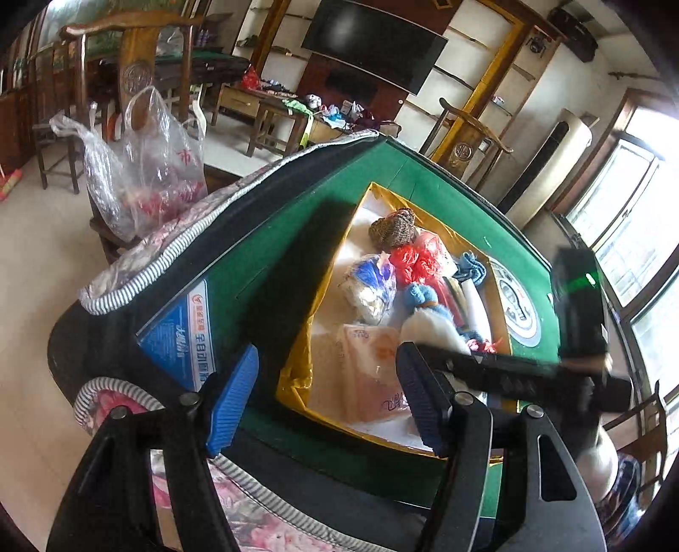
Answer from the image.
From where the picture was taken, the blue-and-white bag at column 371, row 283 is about 22.1 cm away.
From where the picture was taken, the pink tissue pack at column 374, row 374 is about 16.9 cm away.
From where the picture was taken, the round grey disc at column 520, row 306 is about 40.1 cm away.
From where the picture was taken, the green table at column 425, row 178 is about 59.8 cm away.
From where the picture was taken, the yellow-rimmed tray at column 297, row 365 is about 14.6 cm away.
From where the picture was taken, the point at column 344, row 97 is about 209.5 cm away.
